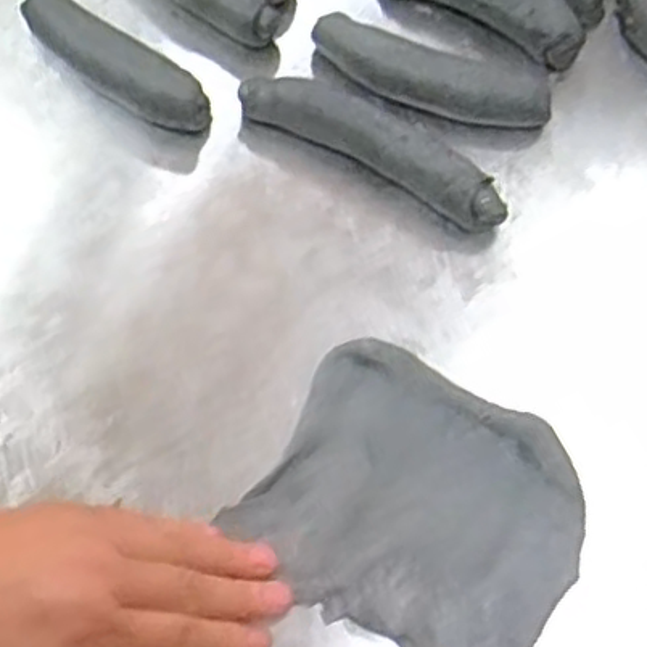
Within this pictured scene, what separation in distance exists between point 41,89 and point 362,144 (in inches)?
7.02

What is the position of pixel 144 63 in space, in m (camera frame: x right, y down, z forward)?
(-0.093, -0.135, 0.469)

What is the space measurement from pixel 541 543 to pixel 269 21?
30.1 cm

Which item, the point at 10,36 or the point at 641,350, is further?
the point at 10,36

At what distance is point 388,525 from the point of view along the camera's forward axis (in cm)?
39.6

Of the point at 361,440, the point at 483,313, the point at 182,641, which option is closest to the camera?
the point at 182,641

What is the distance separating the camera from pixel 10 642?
0.328 meters

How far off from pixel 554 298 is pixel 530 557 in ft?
0.422

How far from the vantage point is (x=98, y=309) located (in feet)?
1.443

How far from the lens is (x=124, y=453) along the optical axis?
0.410 metres

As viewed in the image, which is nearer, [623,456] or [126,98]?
[623,456]

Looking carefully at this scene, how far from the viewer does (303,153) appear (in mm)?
480

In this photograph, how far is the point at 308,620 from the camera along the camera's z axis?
1.263 feet

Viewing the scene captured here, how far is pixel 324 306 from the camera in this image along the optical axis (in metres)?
0.443

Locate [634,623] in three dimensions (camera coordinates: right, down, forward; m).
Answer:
(0.129, 0.125, 0.390)

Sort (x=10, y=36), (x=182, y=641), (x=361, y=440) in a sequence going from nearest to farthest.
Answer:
(x=182, y=641) → (x=361, y=440) → (x=10, y=36)

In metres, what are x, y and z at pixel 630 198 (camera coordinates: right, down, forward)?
(0.156, -0.064, 0.477)

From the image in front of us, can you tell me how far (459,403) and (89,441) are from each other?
168 millimetres

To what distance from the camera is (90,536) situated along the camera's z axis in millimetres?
356

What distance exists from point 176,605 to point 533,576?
15.0cm

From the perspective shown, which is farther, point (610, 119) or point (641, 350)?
point (610, 119)

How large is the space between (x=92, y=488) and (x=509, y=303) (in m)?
0.216

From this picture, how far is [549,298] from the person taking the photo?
1.488 feet
